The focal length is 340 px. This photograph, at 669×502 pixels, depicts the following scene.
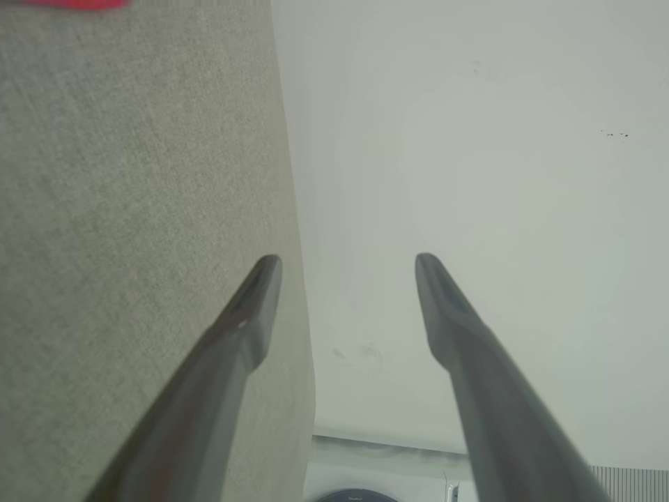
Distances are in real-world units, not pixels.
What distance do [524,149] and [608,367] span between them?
2.097 feet

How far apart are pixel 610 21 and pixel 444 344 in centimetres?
60.5

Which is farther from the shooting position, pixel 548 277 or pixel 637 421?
pixel 637 421

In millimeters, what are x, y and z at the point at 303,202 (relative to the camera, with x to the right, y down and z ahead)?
(-61, -98, 688)

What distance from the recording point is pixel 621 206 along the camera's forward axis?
567 millimetres

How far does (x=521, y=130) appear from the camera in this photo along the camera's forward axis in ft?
1.744

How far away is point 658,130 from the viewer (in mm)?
486

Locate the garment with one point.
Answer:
(77,4)

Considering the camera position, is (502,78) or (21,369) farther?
(502,78)

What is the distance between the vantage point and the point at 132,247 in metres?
0.153

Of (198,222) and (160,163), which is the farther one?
(198,222)

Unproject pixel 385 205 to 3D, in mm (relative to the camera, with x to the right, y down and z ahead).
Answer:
(99, -90, 661)

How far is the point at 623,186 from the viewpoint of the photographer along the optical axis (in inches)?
21.54

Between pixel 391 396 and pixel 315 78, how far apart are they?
89.3cm

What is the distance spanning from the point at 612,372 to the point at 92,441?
106.3 cm

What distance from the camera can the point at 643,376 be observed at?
79.1 cm

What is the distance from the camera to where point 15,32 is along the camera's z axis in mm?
100

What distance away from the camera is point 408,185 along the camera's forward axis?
0.627m
